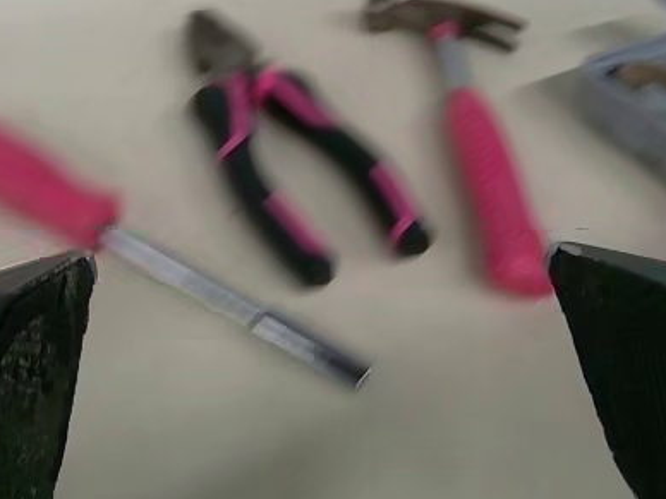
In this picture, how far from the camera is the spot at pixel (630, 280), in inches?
~3.4 inches

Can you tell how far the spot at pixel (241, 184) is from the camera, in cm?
~21.9 centimetres

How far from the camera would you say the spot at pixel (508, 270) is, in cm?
~21.1 centimetres

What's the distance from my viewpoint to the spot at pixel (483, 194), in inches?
~9.2 inches

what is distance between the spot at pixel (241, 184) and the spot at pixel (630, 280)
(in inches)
~5.9 inches

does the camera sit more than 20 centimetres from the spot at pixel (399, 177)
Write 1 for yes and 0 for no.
1

